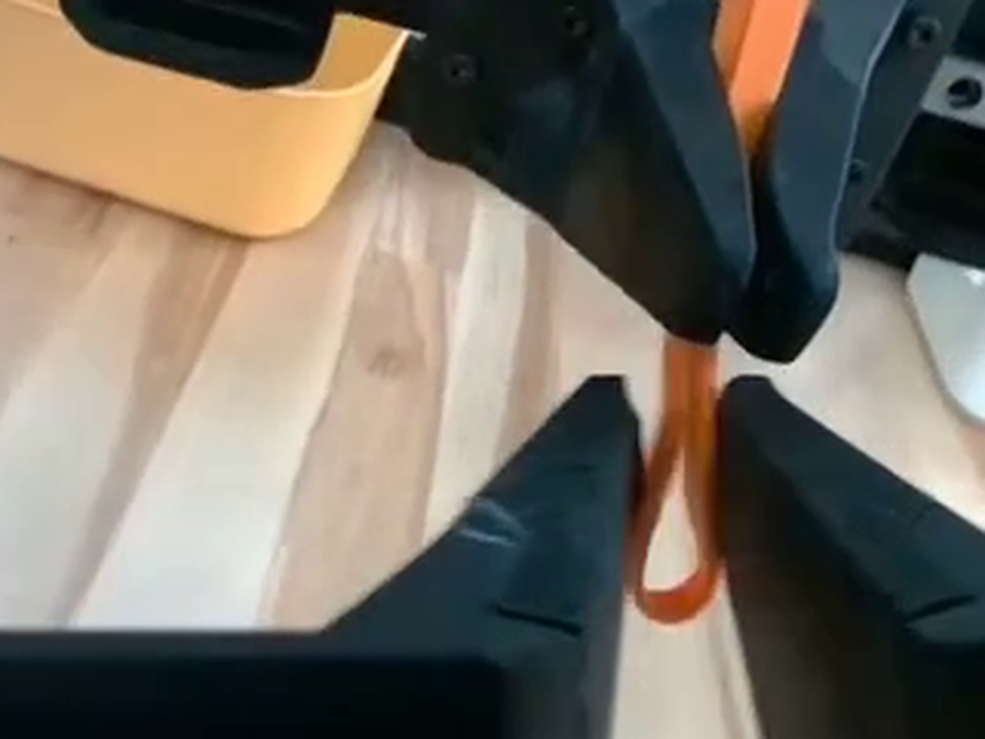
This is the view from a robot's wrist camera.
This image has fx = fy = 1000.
Query: State the lateral offset of the yellow basket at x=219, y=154 with respect to the gripper tips. [millimetres] Answer in JSON. Count right as positive.
Result: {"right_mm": -152}
Query: How much farther forward along the gripper's pointing direction is the yellow basket than the fingertips in millimetres? Answer in JSON.
Result: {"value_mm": 271}
